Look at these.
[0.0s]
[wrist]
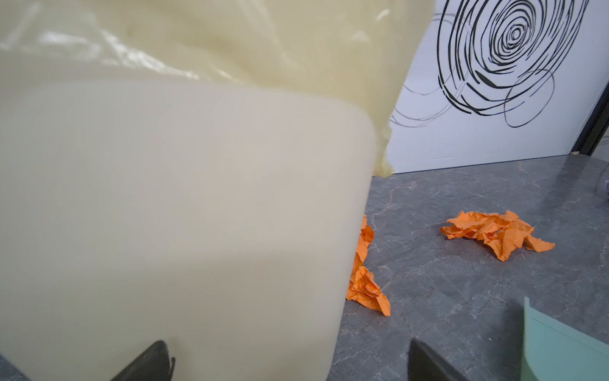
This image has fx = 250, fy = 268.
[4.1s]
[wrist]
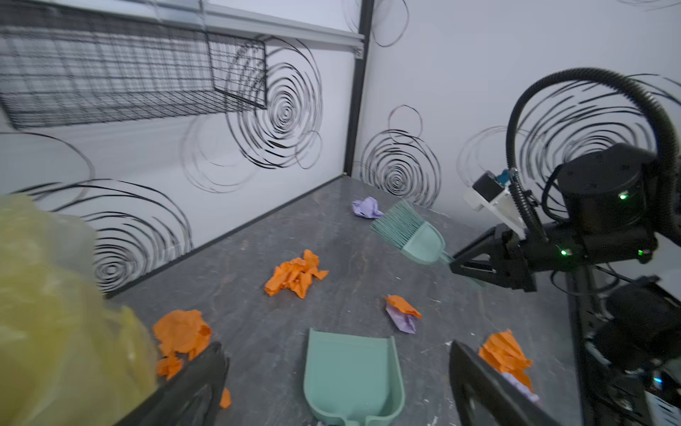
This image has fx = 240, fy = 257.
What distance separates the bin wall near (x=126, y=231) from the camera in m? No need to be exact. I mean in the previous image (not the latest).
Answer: I'd estimate 0.07 m.
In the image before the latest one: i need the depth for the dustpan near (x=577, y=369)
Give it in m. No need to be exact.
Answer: I'd say 0.22 m.
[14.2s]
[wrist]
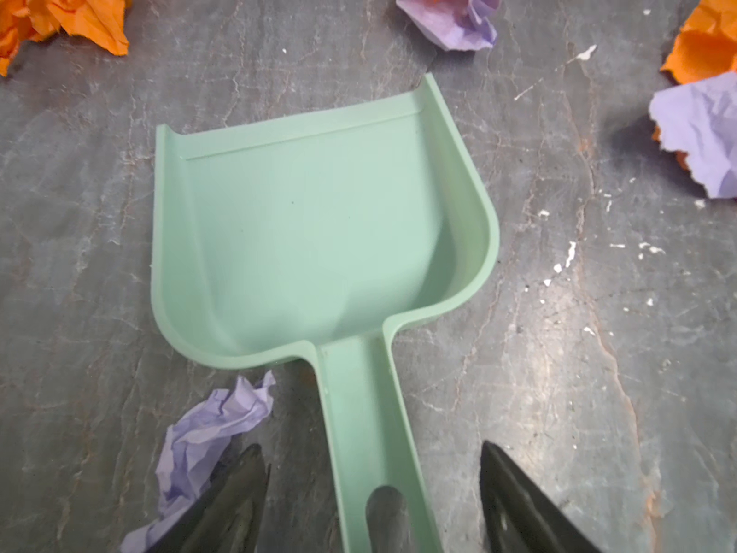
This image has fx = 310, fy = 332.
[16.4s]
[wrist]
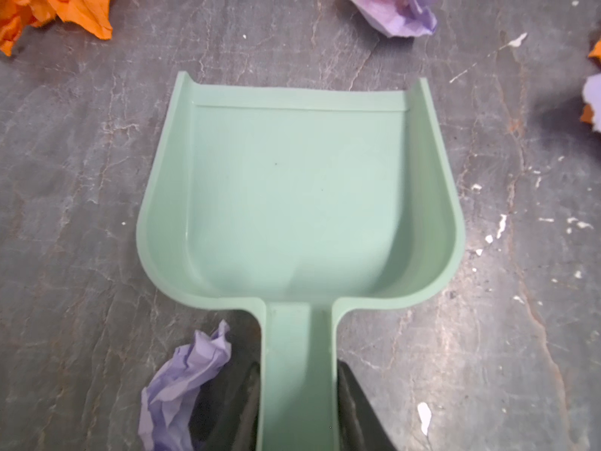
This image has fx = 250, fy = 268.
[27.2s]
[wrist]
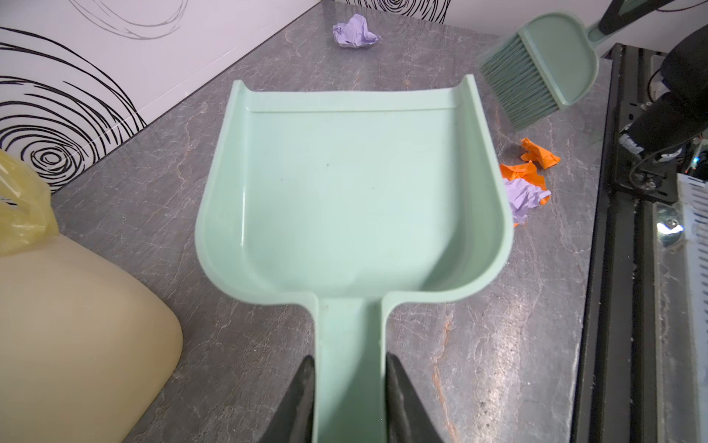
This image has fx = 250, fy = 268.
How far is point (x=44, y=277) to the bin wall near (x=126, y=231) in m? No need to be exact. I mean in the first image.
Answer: 0.03 m
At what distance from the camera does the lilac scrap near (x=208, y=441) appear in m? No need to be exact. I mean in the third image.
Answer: About 0.13 m from the camera.
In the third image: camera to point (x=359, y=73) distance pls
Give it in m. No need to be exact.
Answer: Roughly 0.18 m.
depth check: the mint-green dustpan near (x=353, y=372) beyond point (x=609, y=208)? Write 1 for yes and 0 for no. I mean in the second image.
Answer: 1
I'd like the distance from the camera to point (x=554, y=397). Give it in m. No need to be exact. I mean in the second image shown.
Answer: It's 0.37 m away.
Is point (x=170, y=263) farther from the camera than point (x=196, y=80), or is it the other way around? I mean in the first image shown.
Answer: Point (x=170, y=263) is further away.
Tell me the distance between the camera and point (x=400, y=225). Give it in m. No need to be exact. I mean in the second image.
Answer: About 0.42 m from the camera.
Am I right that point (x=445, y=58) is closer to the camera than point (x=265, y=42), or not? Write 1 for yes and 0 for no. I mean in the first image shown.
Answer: 0
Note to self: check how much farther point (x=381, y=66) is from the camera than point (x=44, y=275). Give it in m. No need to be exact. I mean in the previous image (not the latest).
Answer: Roughly 0.03 m.
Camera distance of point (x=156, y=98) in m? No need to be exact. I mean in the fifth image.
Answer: Roughly 0.49 m.
